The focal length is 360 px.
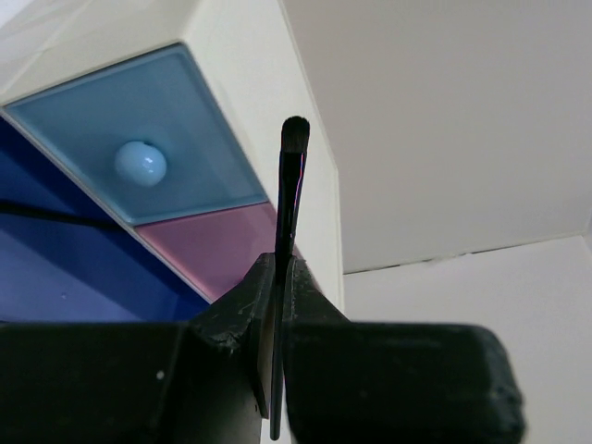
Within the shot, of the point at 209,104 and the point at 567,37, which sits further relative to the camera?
the point at 567,37

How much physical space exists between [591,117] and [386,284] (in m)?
0.473

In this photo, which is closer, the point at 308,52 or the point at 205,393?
the point at 205,393

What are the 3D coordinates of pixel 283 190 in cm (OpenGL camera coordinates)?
(-0.4, 1.3, -13.1)

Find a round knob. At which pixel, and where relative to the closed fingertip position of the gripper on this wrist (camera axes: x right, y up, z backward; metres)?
[141, 163], offset (-0.054, 0.041, 0.008)

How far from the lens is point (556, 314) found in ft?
2.166

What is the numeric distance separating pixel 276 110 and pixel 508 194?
1.931 feet

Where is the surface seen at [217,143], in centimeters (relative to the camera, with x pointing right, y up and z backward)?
(-3.0, 3.2, -14.1)

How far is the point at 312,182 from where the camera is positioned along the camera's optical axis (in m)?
0.265

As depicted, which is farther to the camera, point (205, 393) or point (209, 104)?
point (209, 104)

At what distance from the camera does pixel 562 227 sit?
70.4 centimetres

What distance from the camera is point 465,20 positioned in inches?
16.40

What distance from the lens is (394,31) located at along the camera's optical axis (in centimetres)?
43.0

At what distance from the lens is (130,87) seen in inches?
4.81

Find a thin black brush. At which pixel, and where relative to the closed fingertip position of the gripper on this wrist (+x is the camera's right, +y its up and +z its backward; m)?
(291, 180), offset (0.005, 0.032, 0.021)

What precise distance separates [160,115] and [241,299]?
7.7 cm

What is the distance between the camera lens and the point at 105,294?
0.257m

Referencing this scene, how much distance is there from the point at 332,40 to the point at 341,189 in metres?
0.266

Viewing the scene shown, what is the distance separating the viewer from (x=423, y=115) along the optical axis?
52.0cm
